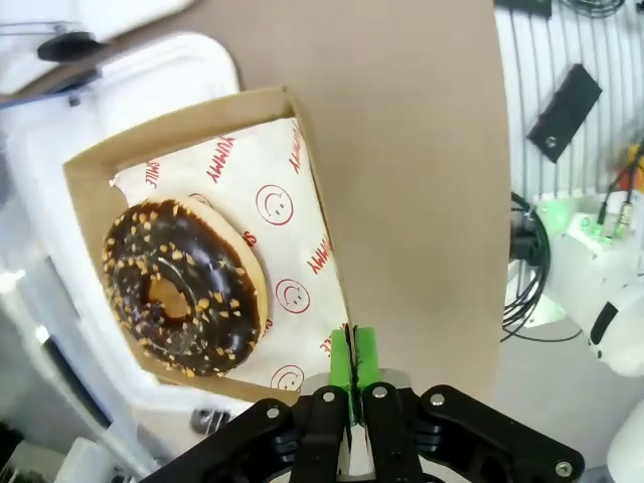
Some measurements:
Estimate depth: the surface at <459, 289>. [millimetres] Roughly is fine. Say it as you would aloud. Three hundred ninety millimetres.
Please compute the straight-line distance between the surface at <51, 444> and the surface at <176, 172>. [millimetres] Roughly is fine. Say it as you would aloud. Three thousand eight hundred forty millimetres.
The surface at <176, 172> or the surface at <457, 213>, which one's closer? The surface at <176, 172>.
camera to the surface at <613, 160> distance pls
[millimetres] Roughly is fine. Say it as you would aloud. Four hundred forty-one millimetres.
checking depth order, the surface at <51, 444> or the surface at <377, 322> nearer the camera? The surface at <377, 322>.
